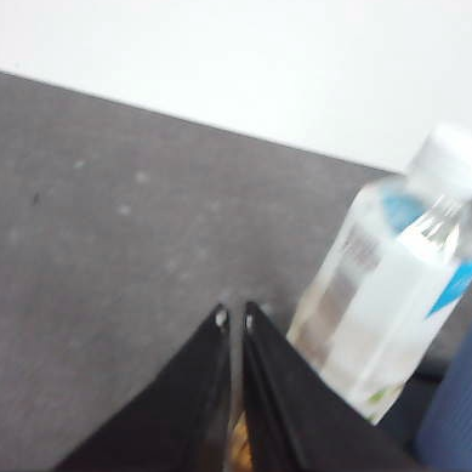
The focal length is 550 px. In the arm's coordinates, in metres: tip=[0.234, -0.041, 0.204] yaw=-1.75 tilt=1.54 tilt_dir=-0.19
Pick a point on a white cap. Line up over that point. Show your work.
White cap: pixel (453, 159)
Going straight down, the gripper lands: below the image
Offset right in the image ~ 0.086 m
Offset up in the image ~ 0.114 m
Image right, in the arm's axes = (cos(yaw), sin(yaw)) = (cos(-1.75), sin(-1.75)) = (-0.178, -0.984)
Image up, in the arm's axes = (-sin(yaw), cos(yaw)) = (0.984, -0.178)
Move = offset right * image right + offset up * image up = 0.086 * (-0.178, -0.984) + 0.114 * (0.984, -0.178) = (0.097, -0.105) m
New position = tip + move = (0.234, -0.041) + (0.097, -0.105) = (0.331, -0.146) m
Length of the move = sqrt(0.097**2 + (-0.105)**2) = 0.143 m
Lined up before the move (within 0.02 m)? 0.143 >= 0.02, so no
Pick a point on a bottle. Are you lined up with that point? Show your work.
Bottle: pixel (402, 262)
Going straight down, the gripper lands: below the image
Offset right in the image ~ 0.078 m
Offset up in the image ~ 0.098 m
Image right, in the arm's axes = (cos(yaw), sin(yaw)) = (cos(-1.75), sin(-1.75)) = (-0.178, -0.984)
Image up, in the arm's axes = (-sin(yaw), cos(yaw)) = (0.984, -0.178)
Move = offset right * image right + offset up * image up = 0.078 * (-0.178, -0.984) + 0.098 * (0.984, -0.178) = (0.083, -0.094) m
New position = tip + move = (0.234, -0.041) + (0.083, -0.094) = (0.317, -0.135) m
Length of the move = sqrt(0.083**2 + (-0.094)**2) = 0.125 m
Lined up (within 0.02 m)? 0.125 >= 0.02, so no
